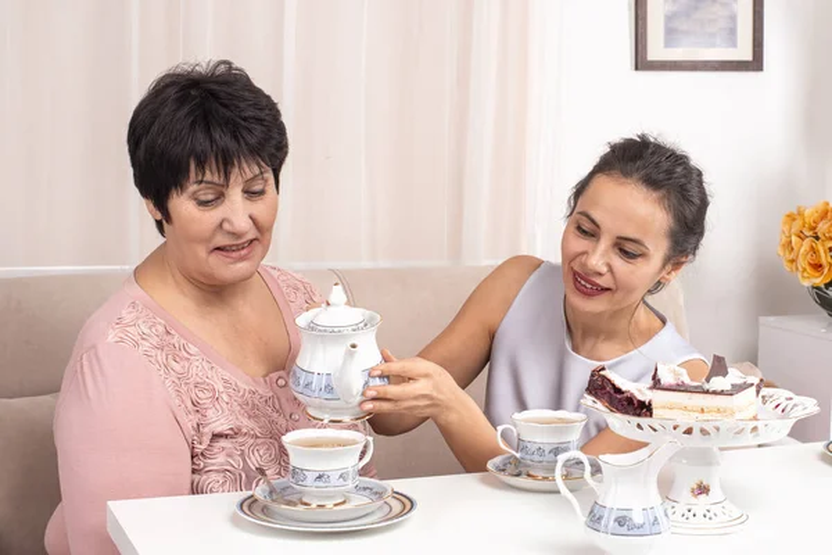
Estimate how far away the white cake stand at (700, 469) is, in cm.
223.6
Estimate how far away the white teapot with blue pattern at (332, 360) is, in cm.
225.1
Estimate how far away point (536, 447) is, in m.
2.371
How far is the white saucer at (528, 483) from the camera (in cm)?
237.1
